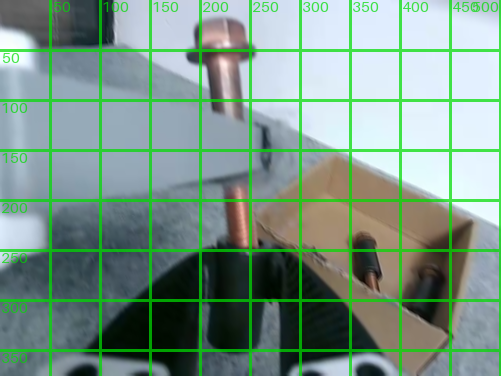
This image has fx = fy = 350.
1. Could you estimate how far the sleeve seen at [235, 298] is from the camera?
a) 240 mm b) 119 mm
b) 119 mm
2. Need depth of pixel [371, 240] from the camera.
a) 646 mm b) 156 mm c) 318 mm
c) 318 mm
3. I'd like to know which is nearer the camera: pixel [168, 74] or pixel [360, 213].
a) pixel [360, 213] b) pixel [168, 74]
a) pixel [360, 213]
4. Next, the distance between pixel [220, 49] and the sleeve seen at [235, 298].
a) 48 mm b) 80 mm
b) 80 mm
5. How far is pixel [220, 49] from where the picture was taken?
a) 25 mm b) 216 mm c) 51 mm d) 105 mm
d) 105 mm
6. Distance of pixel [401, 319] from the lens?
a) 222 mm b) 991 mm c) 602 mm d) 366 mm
a) 222 mm
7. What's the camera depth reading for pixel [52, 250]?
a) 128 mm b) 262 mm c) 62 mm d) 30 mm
b) 262 mm
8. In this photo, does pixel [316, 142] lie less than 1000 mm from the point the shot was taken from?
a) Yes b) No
a) Yes
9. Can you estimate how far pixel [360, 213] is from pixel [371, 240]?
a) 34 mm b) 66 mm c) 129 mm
b) 66 mm
